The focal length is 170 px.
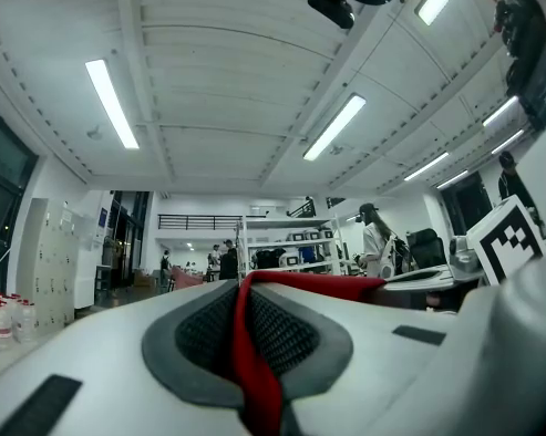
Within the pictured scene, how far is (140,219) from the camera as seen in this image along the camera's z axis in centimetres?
430.4

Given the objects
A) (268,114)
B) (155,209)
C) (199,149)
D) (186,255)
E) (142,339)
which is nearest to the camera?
(142,339)

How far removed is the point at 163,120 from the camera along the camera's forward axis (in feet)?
5.491

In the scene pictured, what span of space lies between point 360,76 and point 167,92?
7.723ft

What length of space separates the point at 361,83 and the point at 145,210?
624.9 cm

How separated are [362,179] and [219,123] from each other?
399.5 centimetres

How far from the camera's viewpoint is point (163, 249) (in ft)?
16.860

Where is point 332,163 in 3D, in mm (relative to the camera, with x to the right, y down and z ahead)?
(1326, -1158, 3486)

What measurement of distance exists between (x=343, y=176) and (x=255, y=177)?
87.06 inches

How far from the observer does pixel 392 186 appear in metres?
4.719

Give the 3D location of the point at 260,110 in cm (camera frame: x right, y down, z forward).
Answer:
(-11.9, -141.0, 191.4)

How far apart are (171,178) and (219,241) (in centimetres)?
326.4

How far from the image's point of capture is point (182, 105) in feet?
5.128

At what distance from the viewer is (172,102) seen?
4.837ft

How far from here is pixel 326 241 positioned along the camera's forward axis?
11.198 ft

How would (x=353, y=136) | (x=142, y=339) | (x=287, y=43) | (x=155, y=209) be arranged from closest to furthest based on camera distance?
1. (x=142, y=339)
2. (x=287, y=43)
3. (x=353, y=136)
4. (x=155, y=209)

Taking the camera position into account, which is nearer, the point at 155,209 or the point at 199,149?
the point at 199,149

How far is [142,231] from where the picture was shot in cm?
443.5

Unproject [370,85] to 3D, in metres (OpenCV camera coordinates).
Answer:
(1.373, -1.669, 1.702)

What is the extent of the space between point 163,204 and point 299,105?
5213 mm

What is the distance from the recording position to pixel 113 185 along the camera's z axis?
2.467 metres

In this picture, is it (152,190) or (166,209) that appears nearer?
(152,190)

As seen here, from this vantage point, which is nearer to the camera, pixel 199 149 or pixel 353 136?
pixel 199 149
